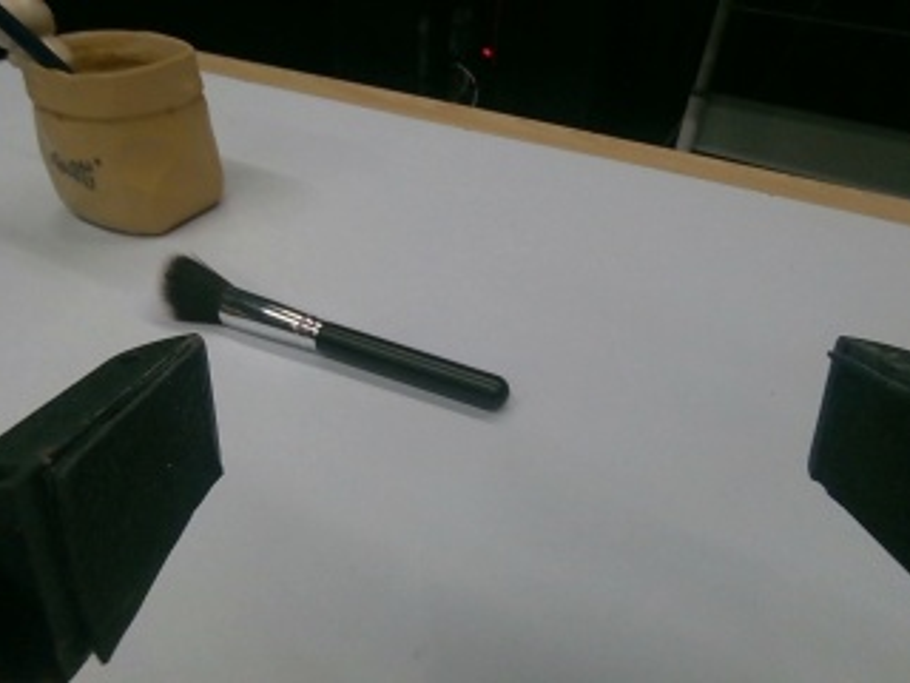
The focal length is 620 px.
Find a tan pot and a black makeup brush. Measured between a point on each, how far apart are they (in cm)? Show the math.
Tan pot: at (126, 132), depth ≈ 27.2 cm
Black makeup brush: at (331, 342), depth ≈ 22.7 cm
Offset across the image ≈ 13.7 cm
Depth offset = 27.2 - 22.7 = 4.5 cm
Straight-line distance = √(offset across the image² + depth offset²) = √(13.7² + 4.5²) = 14.4 cm
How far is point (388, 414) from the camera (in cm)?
21.5
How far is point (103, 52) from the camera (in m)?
0.30
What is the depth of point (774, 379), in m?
0.23
